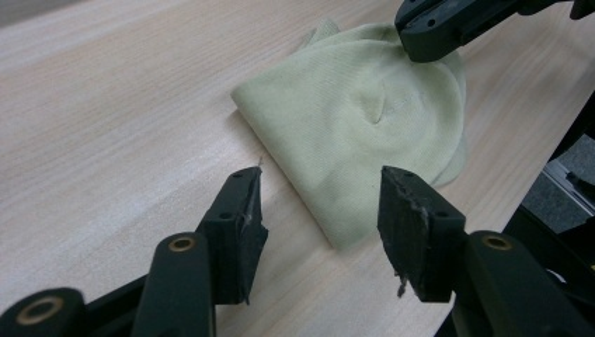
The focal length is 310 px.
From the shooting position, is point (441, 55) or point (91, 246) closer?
point (91, 246)

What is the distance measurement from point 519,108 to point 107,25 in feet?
0.757

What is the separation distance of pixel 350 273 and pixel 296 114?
7.0 cm

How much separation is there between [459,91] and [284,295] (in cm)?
13.1

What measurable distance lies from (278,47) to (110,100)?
83 mm

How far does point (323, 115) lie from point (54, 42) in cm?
12.0

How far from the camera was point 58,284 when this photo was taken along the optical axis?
3.88 inches

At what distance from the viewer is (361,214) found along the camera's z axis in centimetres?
12.6

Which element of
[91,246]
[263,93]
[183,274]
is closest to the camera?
[183,274]

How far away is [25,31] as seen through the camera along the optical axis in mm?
128

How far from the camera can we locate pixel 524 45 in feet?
0.695

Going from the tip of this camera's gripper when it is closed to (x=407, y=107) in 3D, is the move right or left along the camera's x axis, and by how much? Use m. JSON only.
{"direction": "right", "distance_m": 0.045}

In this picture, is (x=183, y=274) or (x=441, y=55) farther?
(x=441, y=55)

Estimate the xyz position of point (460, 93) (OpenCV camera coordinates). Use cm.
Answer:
(8.5, -3.9, 15.7)

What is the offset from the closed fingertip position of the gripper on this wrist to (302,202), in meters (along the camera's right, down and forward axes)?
(-0.008, 0.007, 0.016)

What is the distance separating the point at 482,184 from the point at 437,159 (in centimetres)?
3.3

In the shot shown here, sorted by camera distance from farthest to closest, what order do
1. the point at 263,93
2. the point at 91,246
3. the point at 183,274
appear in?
the point at 263,93 → the point at 91,246 → the point at 183,274

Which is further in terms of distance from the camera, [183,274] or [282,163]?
[282,163]

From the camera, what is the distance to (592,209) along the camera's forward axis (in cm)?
123.1

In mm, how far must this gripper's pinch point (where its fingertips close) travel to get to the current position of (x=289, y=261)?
32

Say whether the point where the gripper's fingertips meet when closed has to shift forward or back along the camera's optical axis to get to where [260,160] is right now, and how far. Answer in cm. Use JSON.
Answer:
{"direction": "forward", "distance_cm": 1.9}

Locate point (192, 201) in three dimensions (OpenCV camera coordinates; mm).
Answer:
(-41, 13, 119)

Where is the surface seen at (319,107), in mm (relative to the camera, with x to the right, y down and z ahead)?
(10, -27, 135)

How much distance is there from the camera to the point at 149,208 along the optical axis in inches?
4.49

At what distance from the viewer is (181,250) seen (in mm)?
67

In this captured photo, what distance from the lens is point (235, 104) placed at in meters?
0.139

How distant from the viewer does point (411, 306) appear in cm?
12.4
